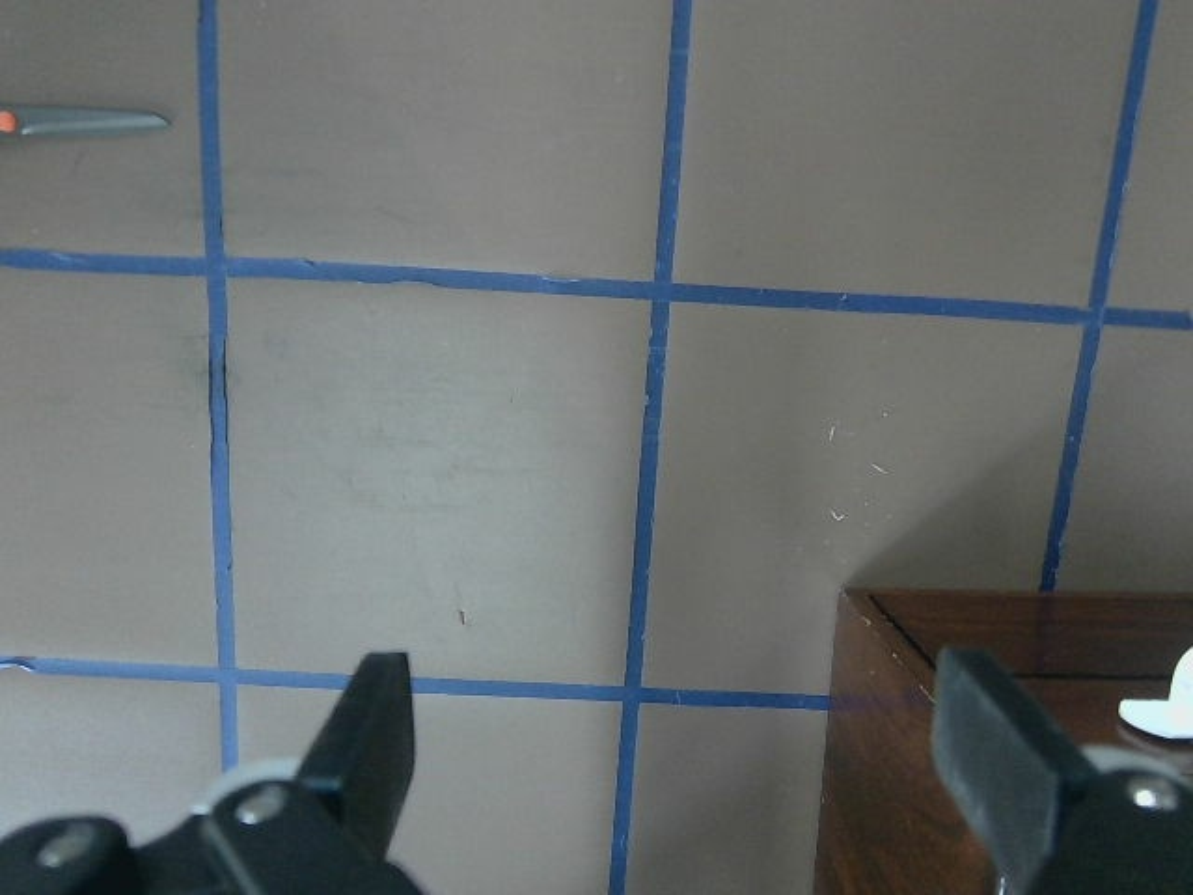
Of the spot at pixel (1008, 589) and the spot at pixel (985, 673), the spot at pixel (1008, 589) is lower.
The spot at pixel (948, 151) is 0.0 inches above the work surface.
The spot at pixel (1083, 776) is 15.1 inches above the work surface.
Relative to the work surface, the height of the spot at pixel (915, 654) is 3.4 inches.
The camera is 18.7 inches above the work surface.
